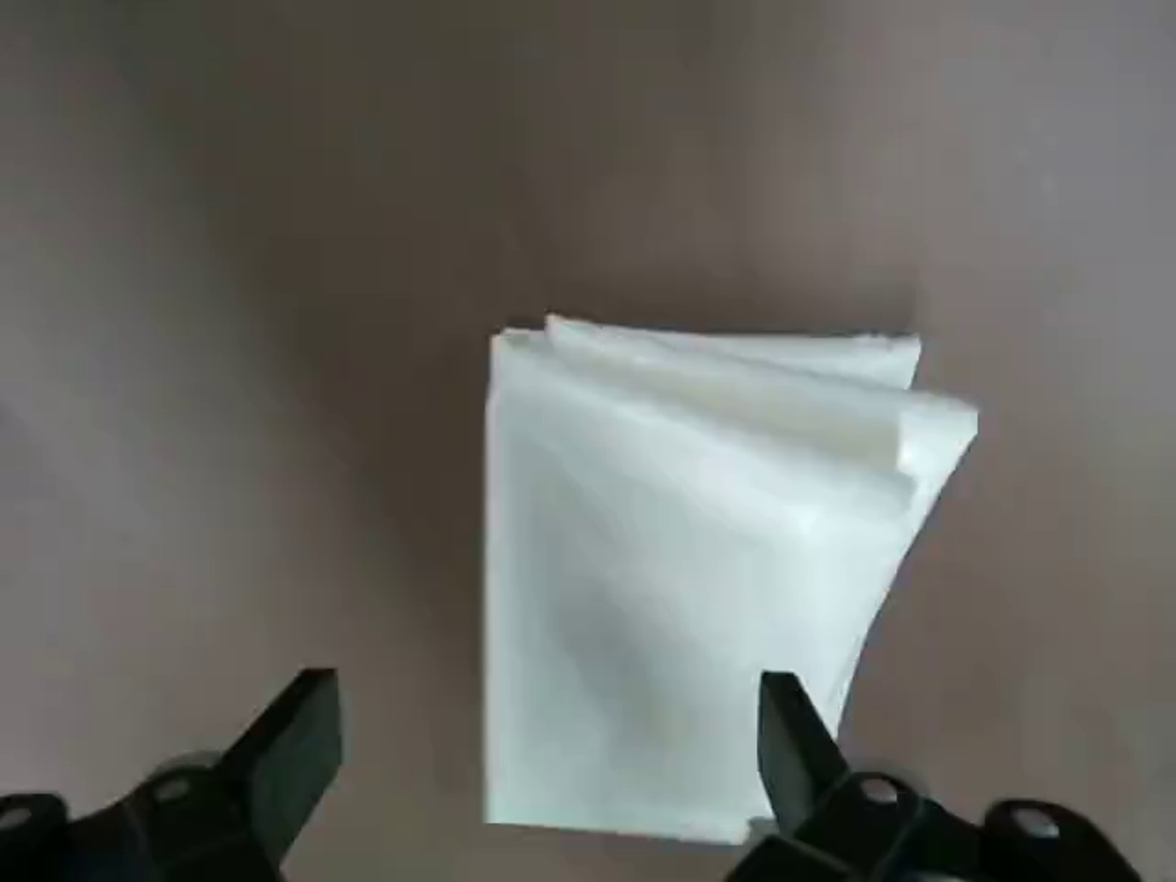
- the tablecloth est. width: 19.4 cm.
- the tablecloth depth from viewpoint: 31.9 cm.
